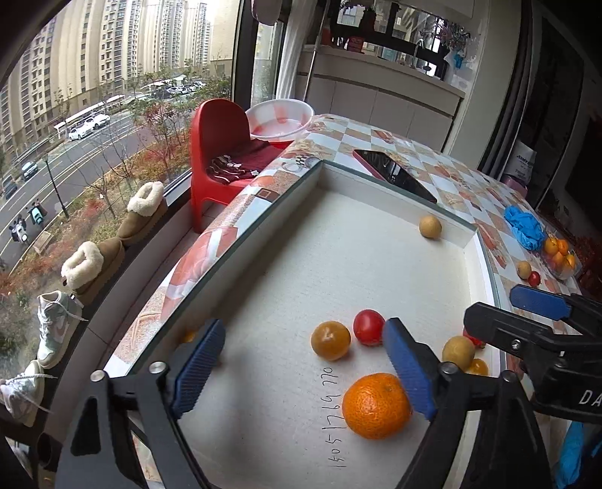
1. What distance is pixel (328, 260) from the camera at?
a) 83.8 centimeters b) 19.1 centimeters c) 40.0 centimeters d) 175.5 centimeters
b) 19.1 centimeters
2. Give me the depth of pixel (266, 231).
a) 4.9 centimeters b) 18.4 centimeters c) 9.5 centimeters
b) 18.4 centimeters
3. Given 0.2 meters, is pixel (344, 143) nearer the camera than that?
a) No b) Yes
a) No
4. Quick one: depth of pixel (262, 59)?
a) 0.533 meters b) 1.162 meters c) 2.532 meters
b) 1.162 meters
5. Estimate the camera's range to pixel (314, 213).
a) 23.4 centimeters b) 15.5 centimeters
a) 23.4 centimeters
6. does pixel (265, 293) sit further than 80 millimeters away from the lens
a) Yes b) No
a) Yes
